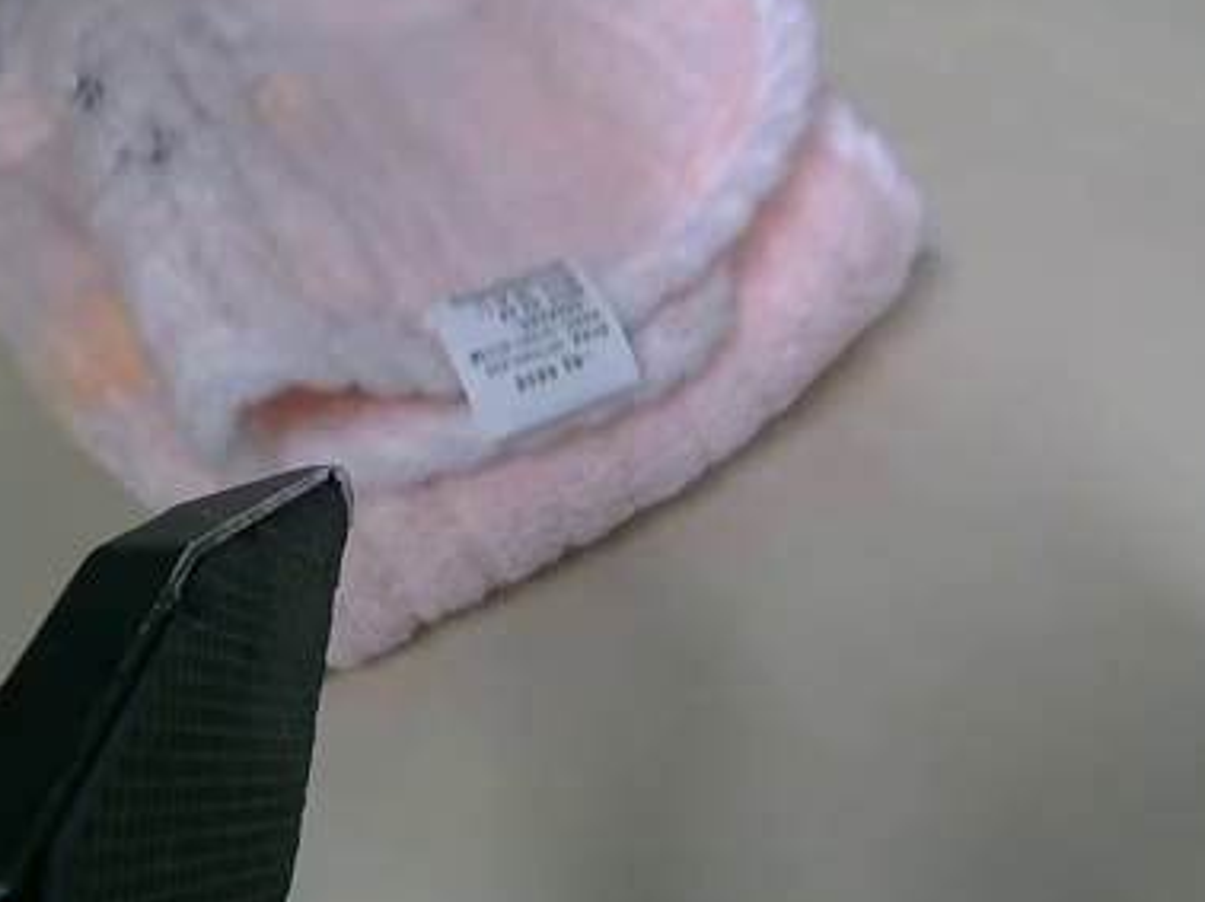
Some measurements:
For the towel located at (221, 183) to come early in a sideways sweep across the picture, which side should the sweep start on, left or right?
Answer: Left.
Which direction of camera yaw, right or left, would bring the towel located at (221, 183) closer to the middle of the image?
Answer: Left.
